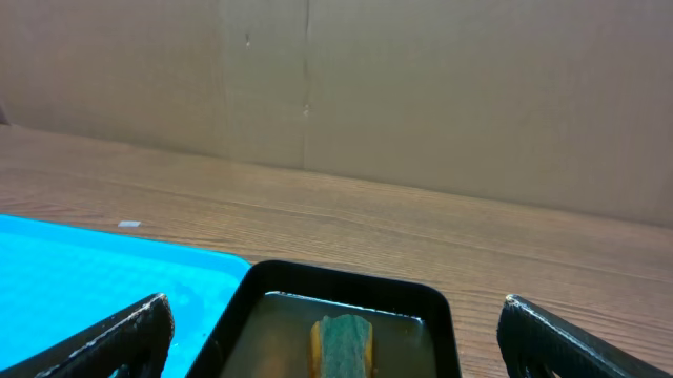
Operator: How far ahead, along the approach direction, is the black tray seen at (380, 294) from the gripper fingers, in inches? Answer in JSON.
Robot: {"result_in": 7.3}
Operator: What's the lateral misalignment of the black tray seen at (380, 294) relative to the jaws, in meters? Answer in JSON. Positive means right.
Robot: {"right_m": 0.044}
